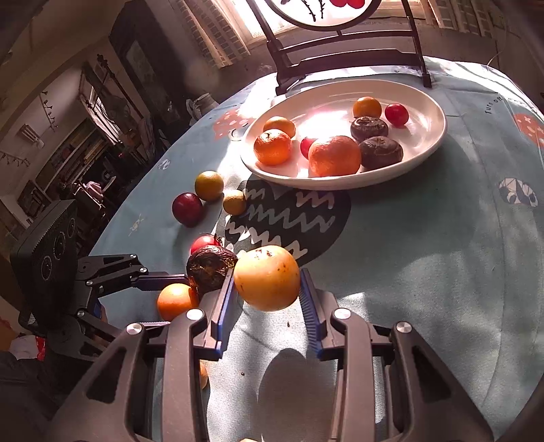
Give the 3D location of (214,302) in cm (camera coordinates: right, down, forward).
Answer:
(-2.6, 3.7, 8.9)

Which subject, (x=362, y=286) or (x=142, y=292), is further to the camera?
(x=142, y=292)

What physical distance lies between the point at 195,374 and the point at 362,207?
16.1 cm

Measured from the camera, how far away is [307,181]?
0.157 meters

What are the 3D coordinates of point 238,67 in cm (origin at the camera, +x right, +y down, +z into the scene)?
(-20.0, -100.1, 107.6)

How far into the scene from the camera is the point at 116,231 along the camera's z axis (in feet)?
1.182

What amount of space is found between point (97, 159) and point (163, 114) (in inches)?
115.01

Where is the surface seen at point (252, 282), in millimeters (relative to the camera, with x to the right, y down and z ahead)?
(-8, 29, 98)

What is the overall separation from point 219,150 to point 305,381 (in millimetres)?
362

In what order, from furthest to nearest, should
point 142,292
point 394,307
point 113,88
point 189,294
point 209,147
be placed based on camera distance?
1. point 113,88
2. point 209,147
3. point 142,292
4. point 189,294
5. point 394,307

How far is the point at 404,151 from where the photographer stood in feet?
0.556

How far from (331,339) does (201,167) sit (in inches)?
13.38

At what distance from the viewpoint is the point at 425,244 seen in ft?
0.384

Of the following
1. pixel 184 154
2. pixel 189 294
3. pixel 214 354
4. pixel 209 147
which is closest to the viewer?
pixel 214 354

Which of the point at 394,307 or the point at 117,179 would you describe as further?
the point at 117,179

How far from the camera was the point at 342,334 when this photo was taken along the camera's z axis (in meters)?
0.069

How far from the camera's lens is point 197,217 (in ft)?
0.804

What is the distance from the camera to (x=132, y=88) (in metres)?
1.376

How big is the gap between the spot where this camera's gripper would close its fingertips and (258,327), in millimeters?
43

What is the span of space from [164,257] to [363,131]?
27.3 centimetres

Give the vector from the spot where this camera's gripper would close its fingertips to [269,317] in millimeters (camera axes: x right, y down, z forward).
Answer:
(-1, 33, 12)

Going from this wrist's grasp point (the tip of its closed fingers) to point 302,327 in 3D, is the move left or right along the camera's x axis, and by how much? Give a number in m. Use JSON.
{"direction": "right", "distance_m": 0.021}

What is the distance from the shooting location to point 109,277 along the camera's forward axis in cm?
15.2

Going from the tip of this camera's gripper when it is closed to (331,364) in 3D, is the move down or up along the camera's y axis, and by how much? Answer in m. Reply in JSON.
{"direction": "down", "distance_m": 0.051}

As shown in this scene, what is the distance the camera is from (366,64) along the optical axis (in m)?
0.329

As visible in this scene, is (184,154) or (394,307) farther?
(184,154)

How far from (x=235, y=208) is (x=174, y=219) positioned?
12.2 cm
